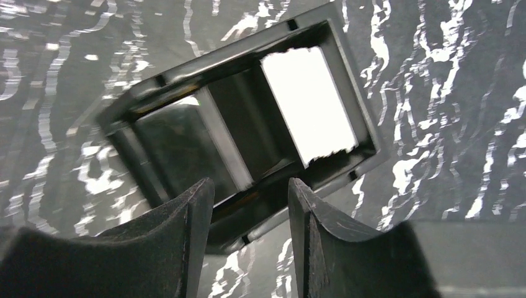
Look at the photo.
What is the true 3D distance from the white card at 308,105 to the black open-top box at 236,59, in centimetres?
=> 6.6 cm
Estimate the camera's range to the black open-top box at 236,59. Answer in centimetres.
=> 16.9 cm
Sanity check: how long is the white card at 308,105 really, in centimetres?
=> 8.4 cm
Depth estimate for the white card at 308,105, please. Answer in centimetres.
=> 20.3 cm
